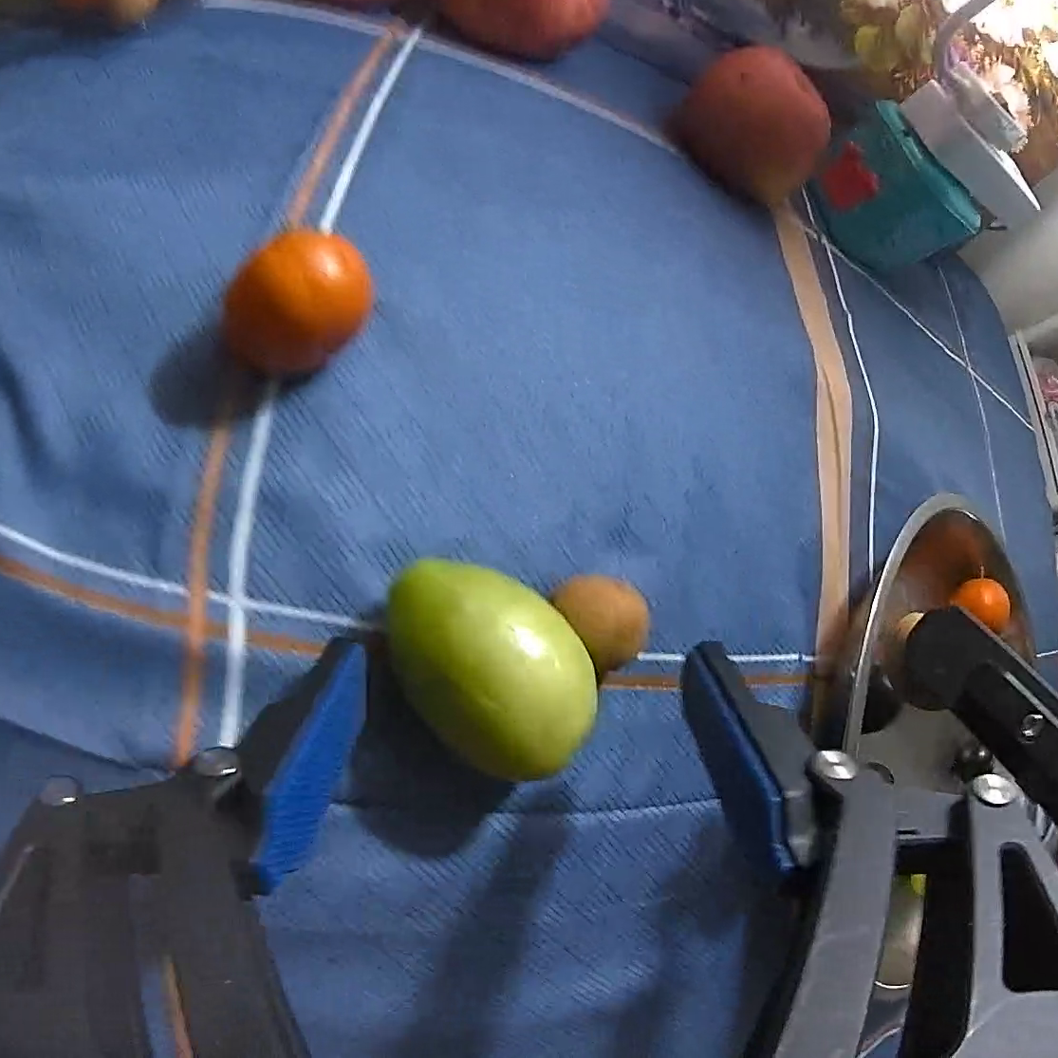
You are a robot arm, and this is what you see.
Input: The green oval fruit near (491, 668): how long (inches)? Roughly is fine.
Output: 2 inches.
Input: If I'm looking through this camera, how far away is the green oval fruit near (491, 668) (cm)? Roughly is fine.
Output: 11 centimeters.
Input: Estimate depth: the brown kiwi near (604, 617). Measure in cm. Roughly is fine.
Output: 14 centimeters.
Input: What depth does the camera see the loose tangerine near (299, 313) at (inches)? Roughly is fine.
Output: 5 inches.
